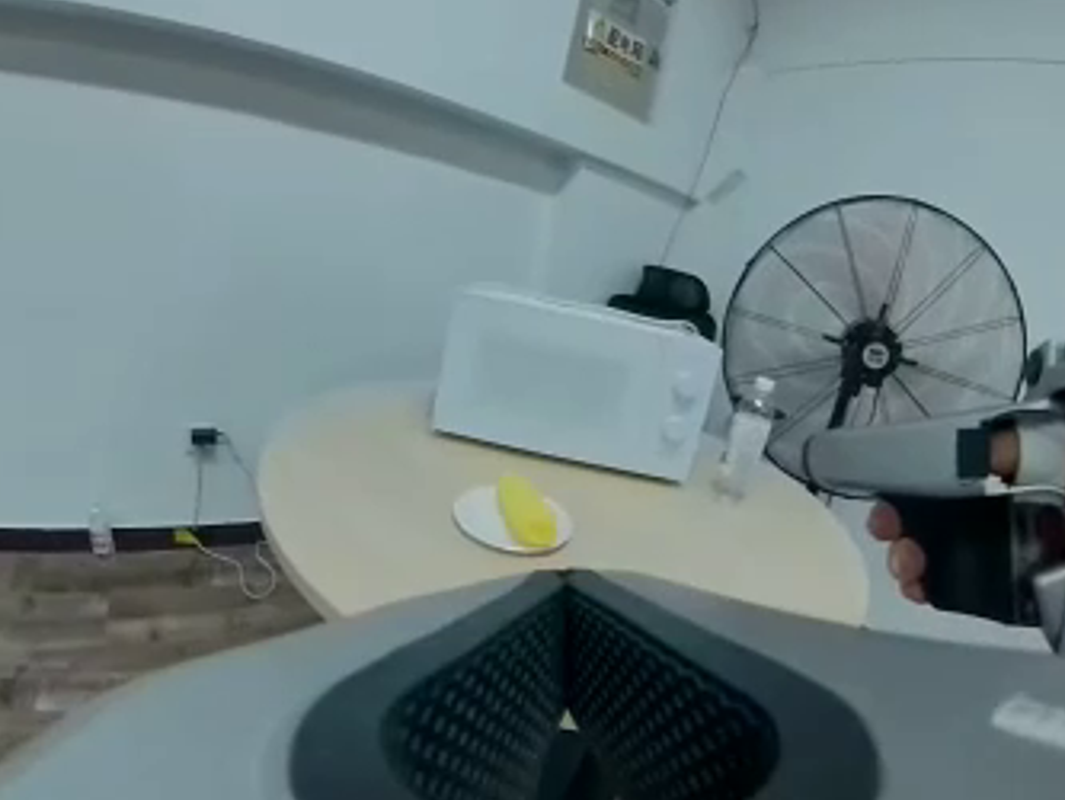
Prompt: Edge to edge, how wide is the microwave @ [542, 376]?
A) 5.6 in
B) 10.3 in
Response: B

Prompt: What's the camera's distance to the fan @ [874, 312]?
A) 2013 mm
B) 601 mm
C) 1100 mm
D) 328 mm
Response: C

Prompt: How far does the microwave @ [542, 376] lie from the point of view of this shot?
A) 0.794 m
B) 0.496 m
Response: A

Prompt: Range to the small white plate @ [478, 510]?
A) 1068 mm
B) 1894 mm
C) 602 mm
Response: C

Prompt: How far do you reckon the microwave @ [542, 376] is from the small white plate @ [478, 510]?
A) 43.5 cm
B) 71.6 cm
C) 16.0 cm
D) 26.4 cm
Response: D

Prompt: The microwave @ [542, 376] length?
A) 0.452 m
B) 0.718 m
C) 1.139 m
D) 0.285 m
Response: A

